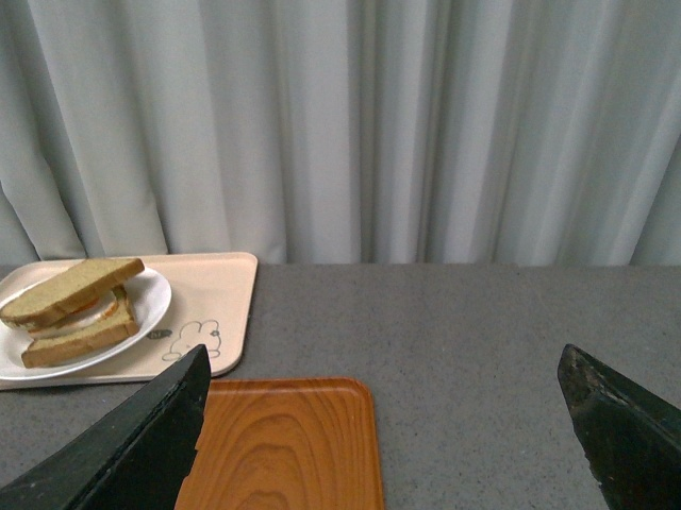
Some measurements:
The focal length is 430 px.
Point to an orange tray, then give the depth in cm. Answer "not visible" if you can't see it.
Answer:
(282, 446), 39 cm
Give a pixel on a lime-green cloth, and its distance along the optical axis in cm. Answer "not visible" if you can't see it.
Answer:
not visible
